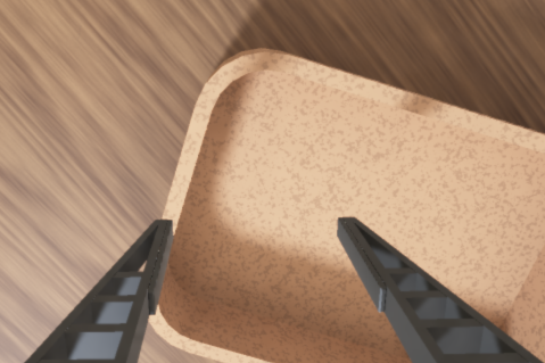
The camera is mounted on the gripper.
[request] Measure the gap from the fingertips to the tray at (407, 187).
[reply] Approx. 0.077 metres
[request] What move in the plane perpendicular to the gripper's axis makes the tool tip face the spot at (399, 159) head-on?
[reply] Right: 0.061 metres, then up: 0.008 metres
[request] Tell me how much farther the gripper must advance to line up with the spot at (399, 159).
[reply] Approx. 0.041 metres
